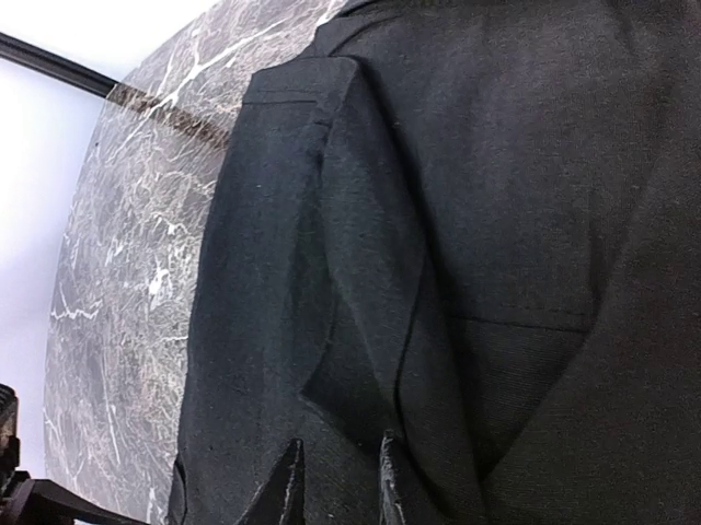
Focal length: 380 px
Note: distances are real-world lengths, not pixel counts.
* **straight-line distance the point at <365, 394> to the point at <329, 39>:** 13 cm.
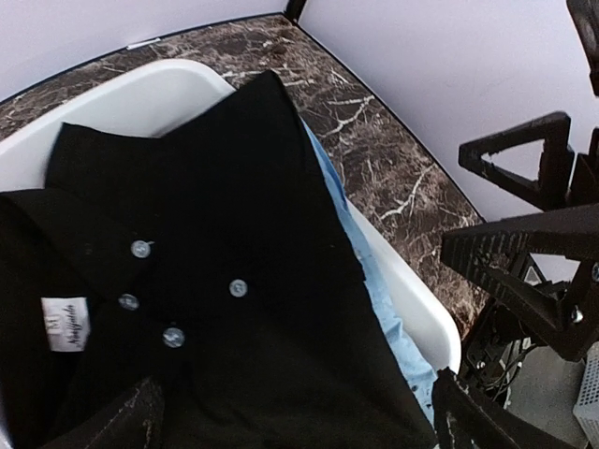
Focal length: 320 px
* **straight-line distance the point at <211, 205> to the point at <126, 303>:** 9 cm.
